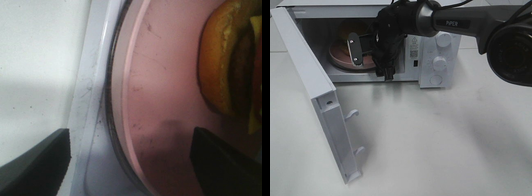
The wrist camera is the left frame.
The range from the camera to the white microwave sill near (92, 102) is 5.2 inches.
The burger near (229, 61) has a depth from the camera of 6.0 inches.
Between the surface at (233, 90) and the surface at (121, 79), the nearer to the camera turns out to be the surface at (121, 79).
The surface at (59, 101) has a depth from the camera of 6.6 inches.
